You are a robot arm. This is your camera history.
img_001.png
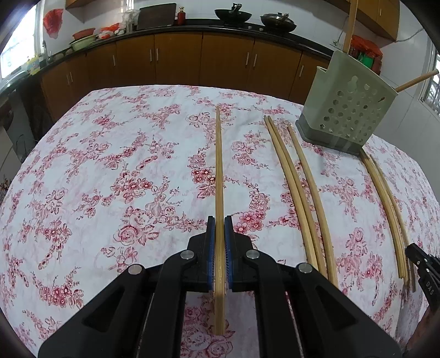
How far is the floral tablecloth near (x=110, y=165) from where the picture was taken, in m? 0.158 meters
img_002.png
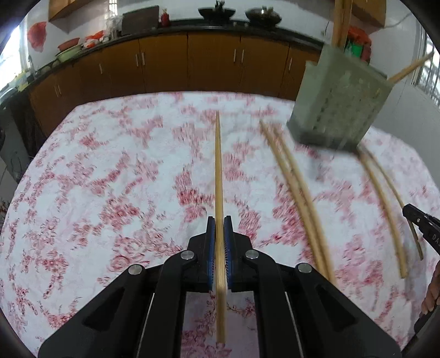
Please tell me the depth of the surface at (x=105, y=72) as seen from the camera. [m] 1.009 meters
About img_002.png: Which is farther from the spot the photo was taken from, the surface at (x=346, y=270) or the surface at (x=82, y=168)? the surface at (x=82, y=168)
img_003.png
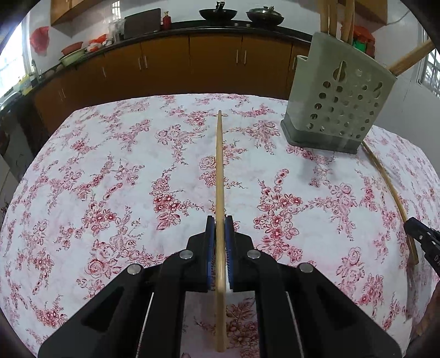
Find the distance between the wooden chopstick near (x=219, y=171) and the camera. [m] 0.157 meters
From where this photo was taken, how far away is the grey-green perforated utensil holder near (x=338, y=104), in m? 0.148 meters
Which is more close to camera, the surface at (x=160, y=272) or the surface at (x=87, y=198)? the surface at (x=160, y=272)
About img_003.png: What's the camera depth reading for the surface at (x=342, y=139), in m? 0.187 meters
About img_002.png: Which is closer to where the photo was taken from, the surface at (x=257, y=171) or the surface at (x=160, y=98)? the surface at (x=257, y=171)
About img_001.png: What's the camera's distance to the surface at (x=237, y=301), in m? 0.096 meters
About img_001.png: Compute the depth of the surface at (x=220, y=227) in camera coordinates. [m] 0.127 meters
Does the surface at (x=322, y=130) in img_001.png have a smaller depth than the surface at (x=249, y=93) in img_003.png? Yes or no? yes
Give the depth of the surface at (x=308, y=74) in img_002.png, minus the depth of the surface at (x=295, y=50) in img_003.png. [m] -0.760 meters
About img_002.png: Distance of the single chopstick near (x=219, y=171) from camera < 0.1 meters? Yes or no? no
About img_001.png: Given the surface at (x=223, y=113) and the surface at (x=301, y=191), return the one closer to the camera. the surface at (x=301, y=191)
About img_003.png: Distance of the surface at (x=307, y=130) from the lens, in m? 0.185 meters
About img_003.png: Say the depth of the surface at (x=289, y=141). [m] 0.204 meters
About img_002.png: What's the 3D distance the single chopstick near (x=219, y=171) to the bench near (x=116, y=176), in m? 0.114 meters
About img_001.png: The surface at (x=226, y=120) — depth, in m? 0.233 meters
